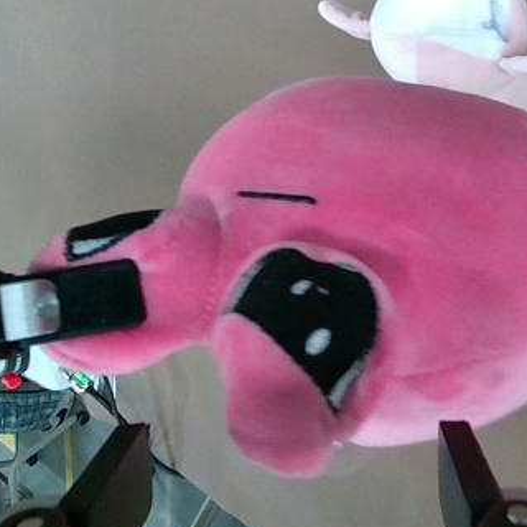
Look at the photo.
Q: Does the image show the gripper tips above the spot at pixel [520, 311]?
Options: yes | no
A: no
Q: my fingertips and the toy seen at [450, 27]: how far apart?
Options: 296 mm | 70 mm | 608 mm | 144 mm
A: 296 mm
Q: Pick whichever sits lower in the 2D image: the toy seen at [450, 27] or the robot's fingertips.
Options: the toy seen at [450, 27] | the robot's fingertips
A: the robot's fingertips
